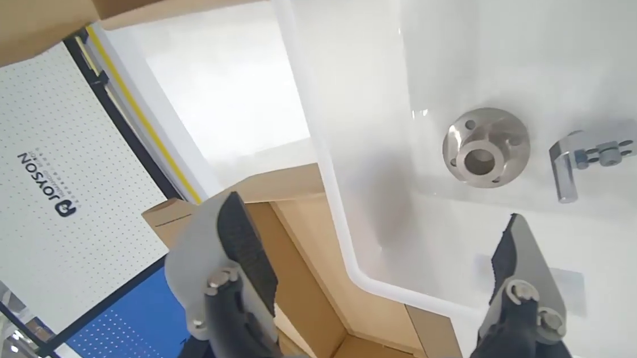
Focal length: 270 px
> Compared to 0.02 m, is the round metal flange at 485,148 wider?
yes
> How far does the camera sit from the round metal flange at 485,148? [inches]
approximately 6.6 in
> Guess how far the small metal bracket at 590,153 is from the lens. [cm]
approximately 14.4 cm
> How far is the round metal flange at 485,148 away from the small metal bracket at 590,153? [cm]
approximately 5.5 cm
